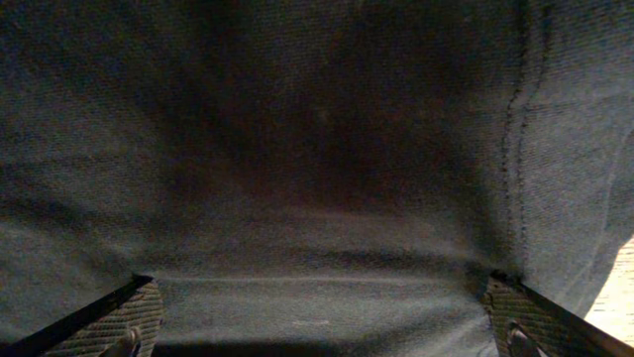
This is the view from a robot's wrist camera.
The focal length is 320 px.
Vertically, in the tool's frame, how far is it from the tool tip's line to the fabric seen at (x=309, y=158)?
A) 44 millimeters up B) 44 millimeters down
A
